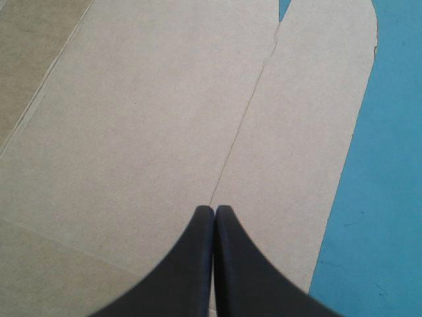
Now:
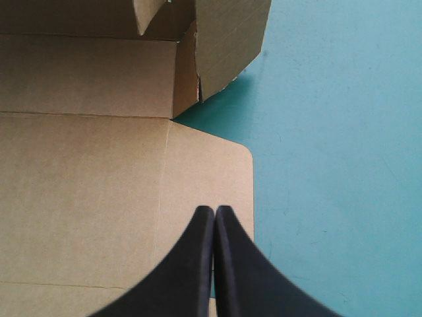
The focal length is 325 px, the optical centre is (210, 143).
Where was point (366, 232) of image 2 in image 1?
[411, 217]
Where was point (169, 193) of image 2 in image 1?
[180, 156]
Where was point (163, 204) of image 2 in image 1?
[173, 169]
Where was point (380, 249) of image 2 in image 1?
out of view
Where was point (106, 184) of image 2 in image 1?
[107, 142]
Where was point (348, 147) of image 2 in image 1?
[398, 115]
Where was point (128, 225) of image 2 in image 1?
[131, 190]
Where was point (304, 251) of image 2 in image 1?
[336, 234]
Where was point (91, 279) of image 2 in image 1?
[86, 249]
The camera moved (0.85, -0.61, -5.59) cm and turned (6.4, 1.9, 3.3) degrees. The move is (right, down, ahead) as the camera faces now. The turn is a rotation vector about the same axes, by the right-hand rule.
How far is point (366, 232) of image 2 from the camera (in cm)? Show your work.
Same point in image 1: (411, 217)
Lens distortion: small
Corrected for the turn = (411, 217) rotated by (-6.4, -1.9, -3.3) degrees = (407, 243)
Disparity in x = 407 - 366 = 41 px
Pixels from centre = 407 - 210 = 197 px
Depth = (focal length * move right - pixels from centre * move ahead) / disparity = (325 * 0.85 - 197 * (-5.59)) / 41 = (276.25 - (-1101.23)) / 41 = 1377.48 / 41 = 33.6 cm
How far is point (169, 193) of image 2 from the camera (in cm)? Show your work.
Same point in image 1: (180, 156)
Lens distortion: small
Corrected for the turn = (180, 156) rotated by (-6.4, -1.9, -3.3) degrees = (171, 195)
Disparity in x = 171 - 169 = 2 px, too small to triangulate
Depth: about 34.5 cm
